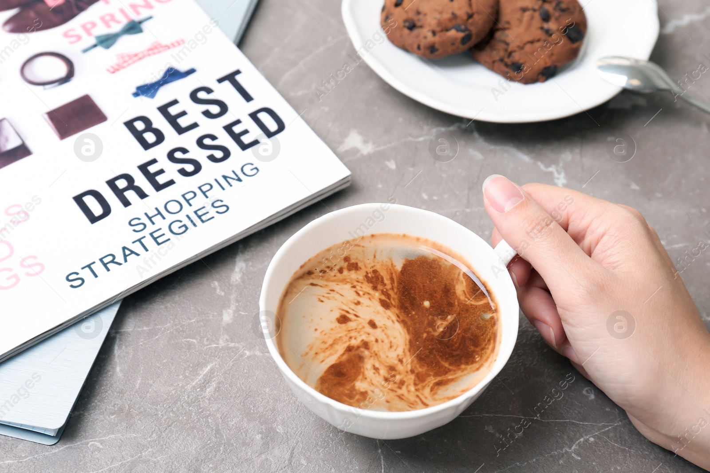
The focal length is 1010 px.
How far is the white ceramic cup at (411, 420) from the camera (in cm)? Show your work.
Edge pixels: (258, 307), (519, 307)
Real size ≈ 10.4 cm
Size in pixels = 519 - 258 = 261 px
Distance from the camera = focal length * real size / size in pixels = 1010 * 10.4 / 261 = 40.2 cm
